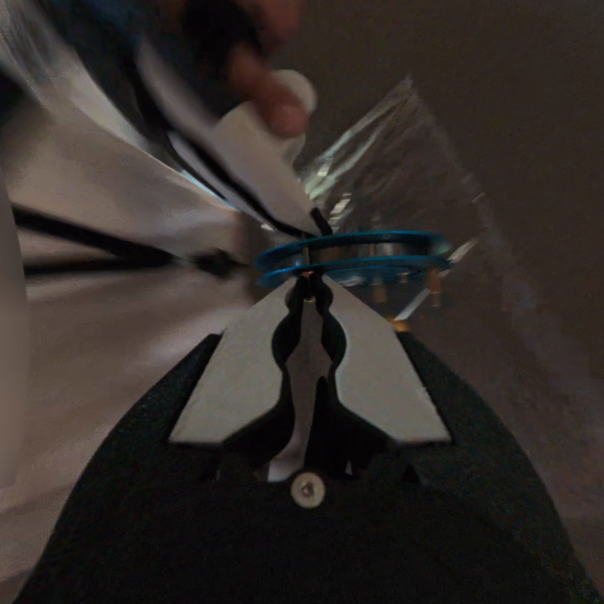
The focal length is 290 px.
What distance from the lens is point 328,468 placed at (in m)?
0.270

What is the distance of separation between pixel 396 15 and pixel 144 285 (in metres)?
0.300

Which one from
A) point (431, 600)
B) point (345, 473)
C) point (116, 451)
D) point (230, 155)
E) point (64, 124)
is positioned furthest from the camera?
point (64, 124)

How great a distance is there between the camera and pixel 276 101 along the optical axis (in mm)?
125

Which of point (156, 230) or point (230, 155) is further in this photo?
point (156, 230)

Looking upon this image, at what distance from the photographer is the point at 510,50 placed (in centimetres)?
18.5

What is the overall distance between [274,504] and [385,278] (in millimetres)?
151

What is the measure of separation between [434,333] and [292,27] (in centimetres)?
20.3

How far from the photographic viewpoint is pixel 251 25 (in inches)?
4.53

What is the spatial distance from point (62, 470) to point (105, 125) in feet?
0.918

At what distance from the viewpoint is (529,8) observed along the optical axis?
0.180 m

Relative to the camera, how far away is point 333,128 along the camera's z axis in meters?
0.266

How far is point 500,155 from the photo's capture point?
7.35 inches

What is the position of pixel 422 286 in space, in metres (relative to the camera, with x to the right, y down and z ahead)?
(0.091, -0.011, 0.214)

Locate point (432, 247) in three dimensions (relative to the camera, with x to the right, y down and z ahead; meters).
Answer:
(0.066, -0.028, 0.145)

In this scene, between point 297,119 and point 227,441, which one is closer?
point 227,441

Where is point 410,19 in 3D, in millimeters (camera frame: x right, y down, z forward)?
(85, -219, 224)

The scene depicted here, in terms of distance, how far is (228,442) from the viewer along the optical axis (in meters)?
0.064

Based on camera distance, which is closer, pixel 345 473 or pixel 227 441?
pixel 227 441

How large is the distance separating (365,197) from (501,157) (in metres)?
0.097

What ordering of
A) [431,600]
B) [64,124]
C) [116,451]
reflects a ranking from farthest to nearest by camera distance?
[64,124] > [116,451] > [431,600]

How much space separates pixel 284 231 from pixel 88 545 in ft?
0.425

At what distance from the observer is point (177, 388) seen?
77 millimetres
